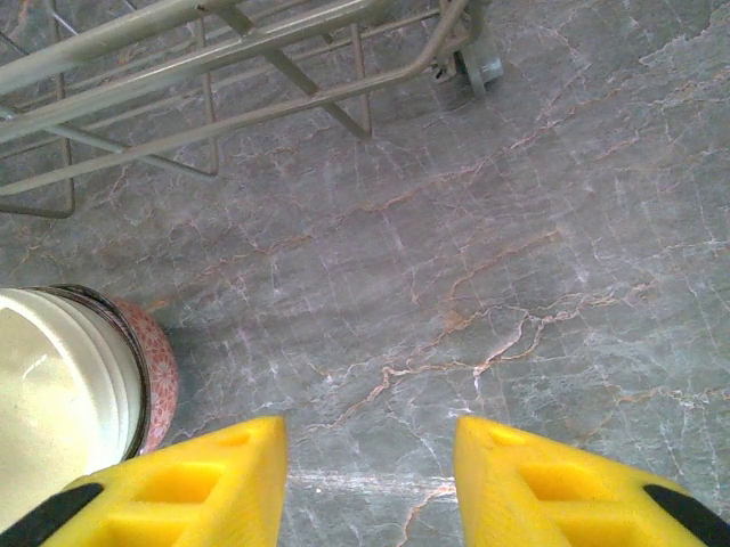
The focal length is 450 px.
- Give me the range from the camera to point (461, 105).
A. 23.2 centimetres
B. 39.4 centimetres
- A
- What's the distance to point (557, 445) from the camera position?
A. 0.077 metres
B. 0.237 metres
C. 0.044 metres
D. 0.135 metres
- A
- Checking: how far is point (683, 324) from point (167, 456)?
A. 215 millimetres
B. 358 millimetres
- A
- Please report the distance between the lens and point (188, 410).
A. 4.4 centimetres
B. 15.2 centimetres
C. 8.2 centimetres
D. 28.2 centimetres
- D
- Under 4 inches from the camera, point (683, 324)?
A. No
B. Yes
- A
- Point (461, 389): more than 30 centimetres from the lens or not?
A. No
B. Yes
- A
